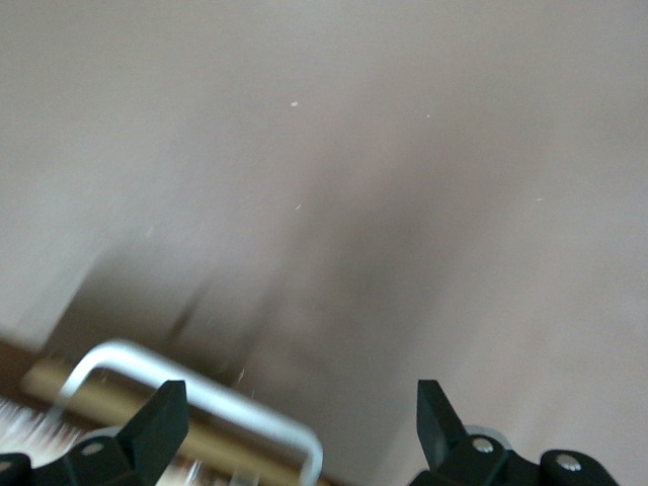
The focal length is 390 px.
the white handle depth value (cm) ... 27
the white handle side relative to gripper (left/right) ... left
